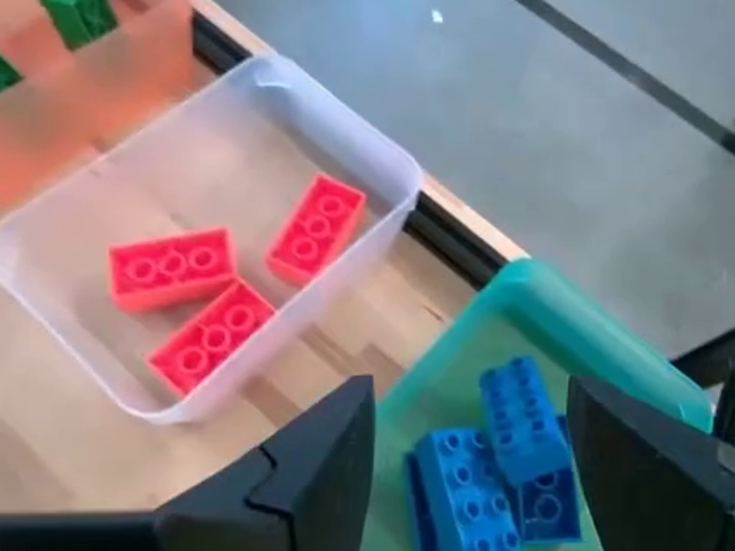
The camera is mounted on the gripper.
If the red-orange block seen at (210, 336) were pushed directly away from the blue block seen at (527, 438), would it move to the right or left in the image?
A) left B) right
A)
From the camera's view, to catch the red-orange block seen at (210, 336) before it topples sideways into the blue block seen at (527, 438), put the support on its left or right side?
A) right B) left
A)
